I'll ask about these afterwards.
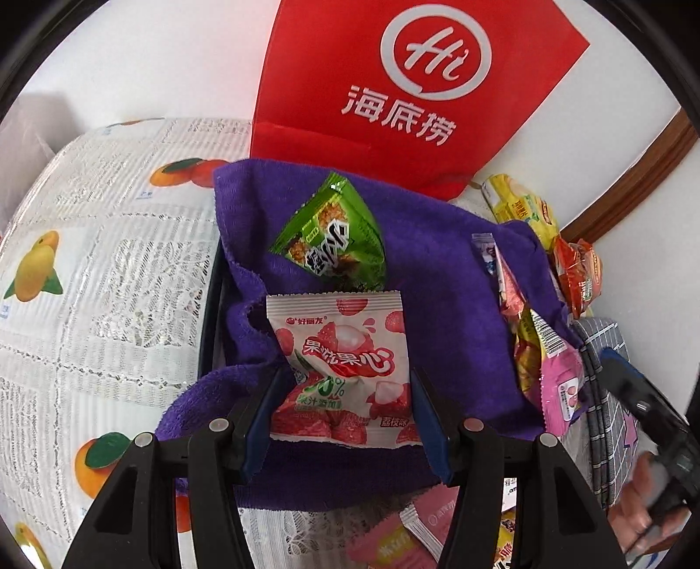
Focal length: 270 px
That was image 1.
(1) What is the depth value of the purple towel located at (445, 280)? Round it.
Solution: The purple towel located at (445, 280) sits about 22 cm away.
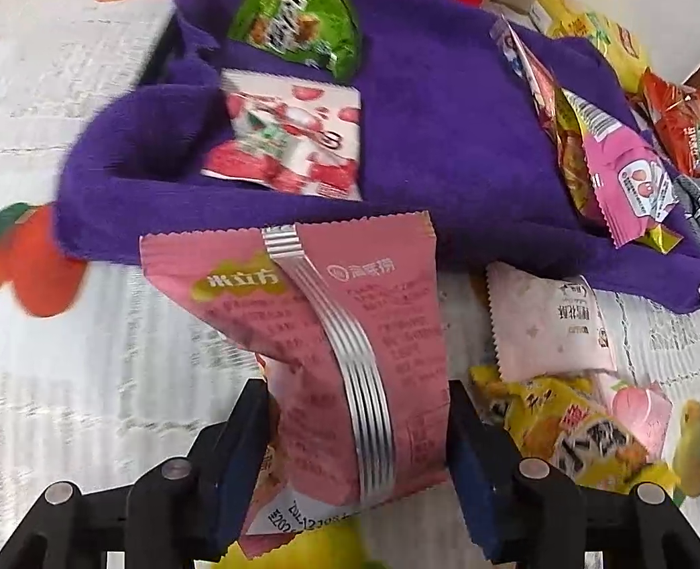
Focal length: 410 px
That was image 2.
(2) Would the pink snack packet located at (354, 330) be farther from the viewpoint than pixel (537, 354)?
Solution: No
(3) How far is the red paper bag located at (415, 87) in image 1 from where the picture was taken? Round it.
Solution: Its depth is about 15 cm.
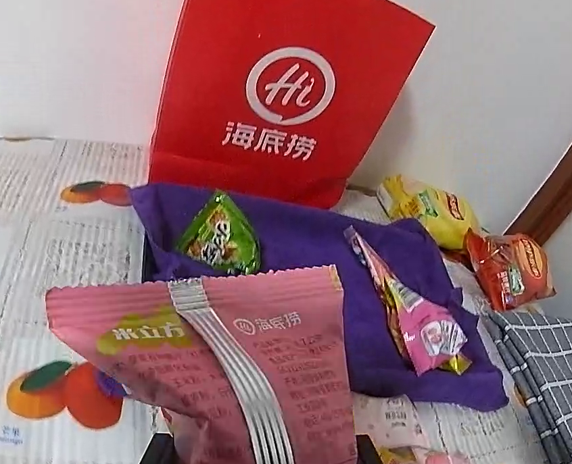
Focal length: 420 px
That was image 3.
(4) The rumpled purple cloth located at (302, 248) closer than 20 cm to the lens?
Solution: No
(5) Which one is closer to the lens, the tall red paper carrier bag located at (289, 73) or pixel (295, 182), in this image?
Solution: It's the tall red paper carrier bag located at (289, 73).
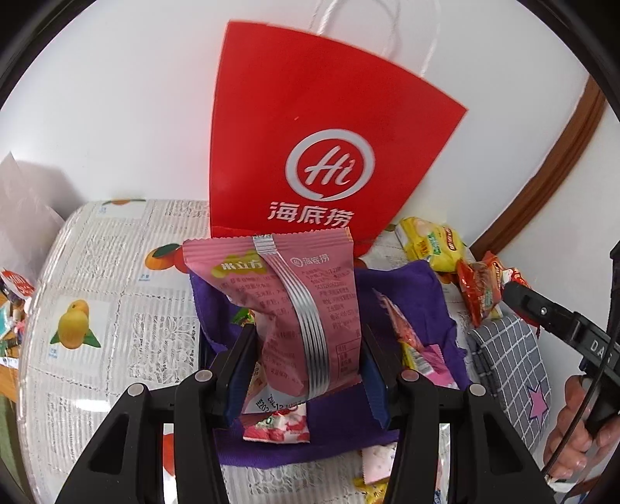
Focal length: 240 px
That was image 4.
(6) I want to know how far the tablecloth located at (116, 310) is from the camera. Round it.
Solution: It's 21 cm away.
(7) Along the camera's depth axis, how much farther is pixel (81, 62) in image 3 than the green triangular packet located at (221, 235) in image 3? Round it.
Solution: Pixel (81, 62) in image 3 is farther by 7 cm.
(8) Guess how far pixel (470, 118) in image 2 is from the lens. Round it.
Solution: I'd say 23 cm.
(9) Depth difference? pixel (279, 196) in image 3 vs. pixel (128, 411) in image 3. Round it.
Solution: Depth difference is 24 cm.
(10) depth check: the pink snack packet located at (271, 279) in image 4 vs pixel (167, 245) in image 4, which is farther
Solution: The more distant is pixel (167, 245) in image 4.
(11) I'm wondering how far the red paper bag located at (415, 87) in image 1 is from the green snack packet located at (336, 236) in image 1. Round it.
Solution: 14 cm
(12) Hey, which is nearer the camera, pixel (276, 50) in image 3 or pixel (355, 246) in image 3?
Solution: Closer: pixel (276, 50) in image 3
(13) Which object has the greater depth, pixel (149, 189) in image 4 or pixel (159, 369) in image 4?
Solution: Pixel (149, 189) in image 4, it's more distant.
